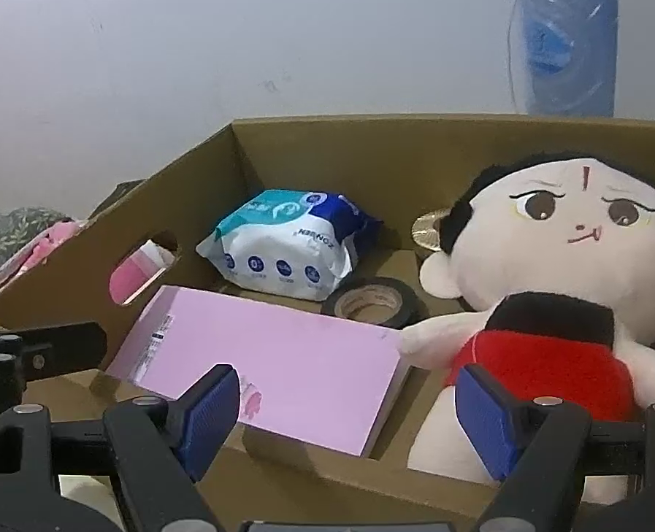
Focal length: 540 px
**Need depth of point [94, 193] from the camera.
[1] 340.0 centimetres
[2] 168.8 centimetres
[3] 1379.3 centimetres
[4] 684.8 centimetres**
2

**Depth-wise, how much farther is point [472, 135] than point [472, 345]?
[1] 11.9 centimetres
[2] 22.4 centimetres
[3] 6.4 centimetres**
1

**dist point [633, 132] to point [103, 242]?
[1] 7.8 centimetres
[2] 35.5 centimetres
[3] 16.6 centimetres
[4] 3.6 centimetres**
2

